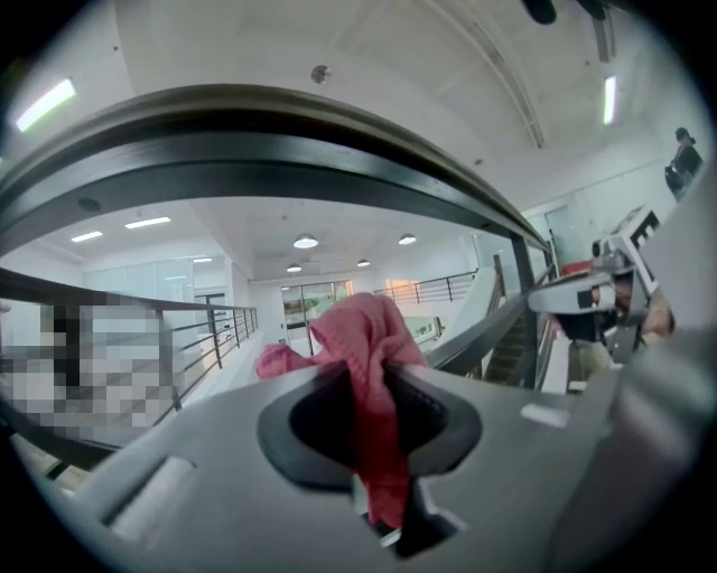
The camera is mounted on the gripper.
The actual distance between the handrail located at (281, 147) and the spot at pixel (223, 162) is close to 0.034 m.
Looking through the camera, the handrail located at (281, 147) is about 0.078 m away.
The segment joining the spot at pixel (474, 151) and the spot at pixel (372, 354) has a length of 3.647 m.
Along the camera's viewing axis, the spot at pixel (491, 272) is 3.368 m out.
